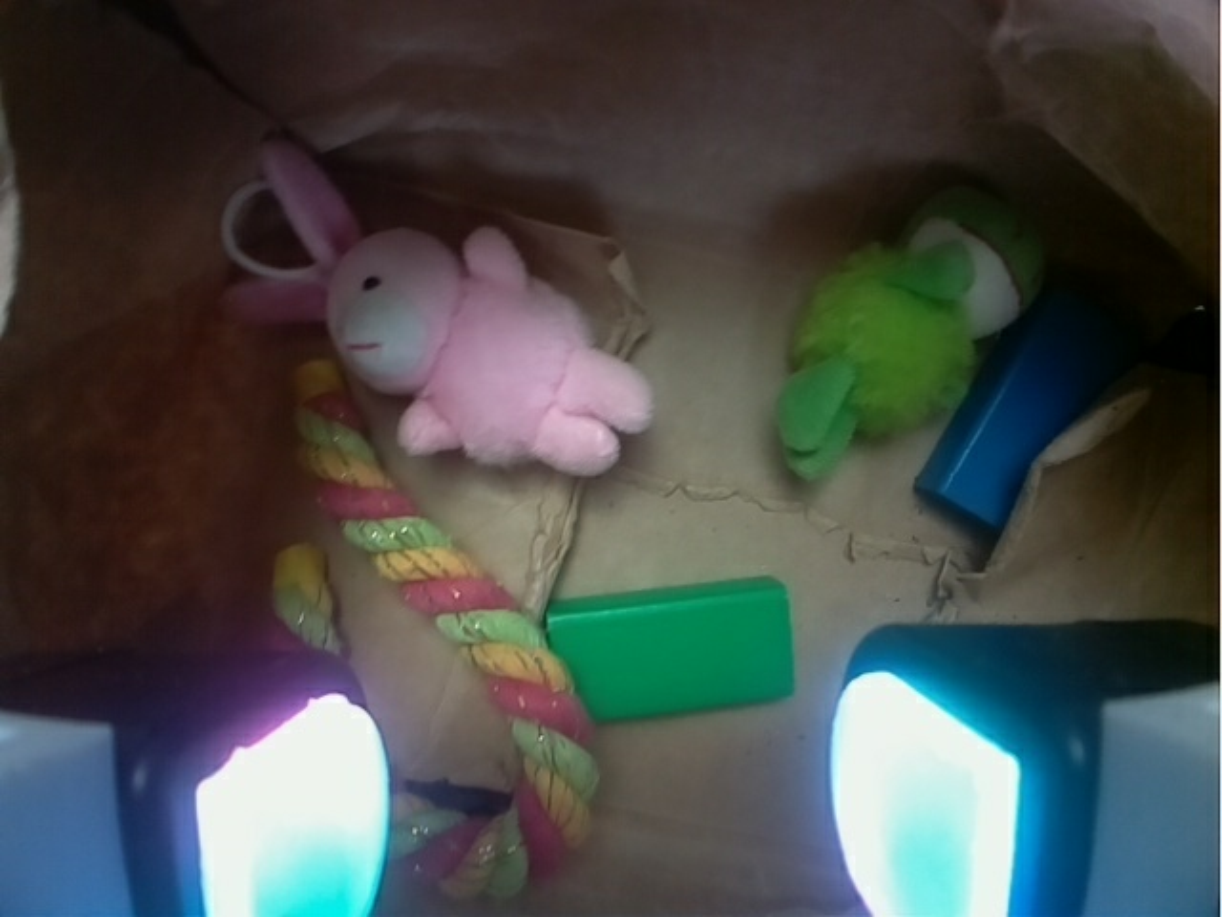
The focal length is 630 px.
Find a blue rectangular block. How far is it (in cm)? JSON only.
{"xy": [1012, 411], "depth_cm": 15.8}
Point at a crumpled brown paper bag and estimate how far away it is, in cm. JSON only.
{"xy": [762, 172], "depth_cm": 16.0}
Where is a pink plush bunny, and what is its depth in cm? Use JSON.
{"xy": [478, 363], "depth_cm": 14.5}
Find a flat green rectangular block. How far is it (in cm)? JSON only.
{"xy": [673, 646], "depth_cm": 16.5}
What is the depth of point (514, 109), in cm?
15.1
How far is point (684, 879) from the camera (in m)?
0.17
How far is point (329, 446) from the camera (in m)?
0.16
